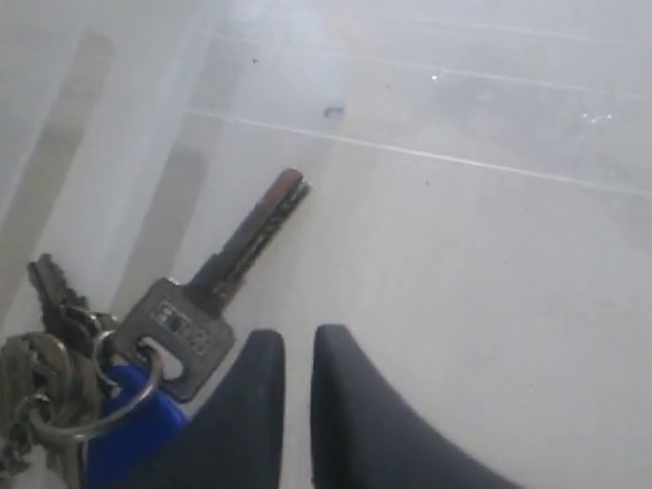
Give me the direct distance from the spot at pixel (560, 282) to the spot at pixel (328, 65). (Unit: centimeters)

12.7 cm

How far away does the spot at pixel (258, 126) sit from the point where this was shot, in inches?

10.5 in

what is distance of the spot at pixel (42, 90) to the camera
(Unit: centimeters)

30.4 cm

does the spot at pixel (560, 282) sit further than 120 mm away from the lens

Yes

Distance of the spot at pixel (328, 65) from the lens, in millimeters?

270 mm

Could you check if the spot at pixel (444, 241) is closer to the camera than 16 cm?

No

